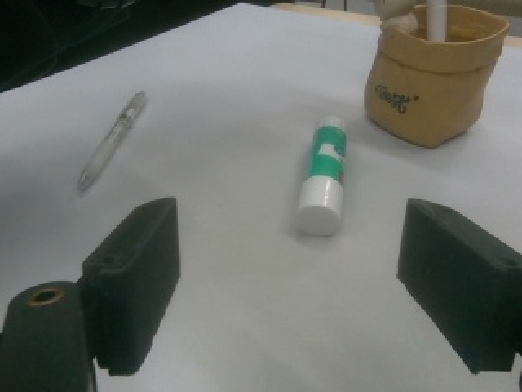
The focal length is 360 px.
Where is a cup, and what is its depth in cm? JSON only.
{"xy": [434, 74], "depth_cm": 22.5}
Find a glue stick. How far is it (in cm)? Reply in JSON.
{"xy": [325, 173], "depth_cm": 21.2}
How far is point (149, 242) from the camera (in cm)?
7.7
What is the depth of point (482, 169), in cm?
23.9
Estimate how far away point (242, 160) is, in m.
0.273
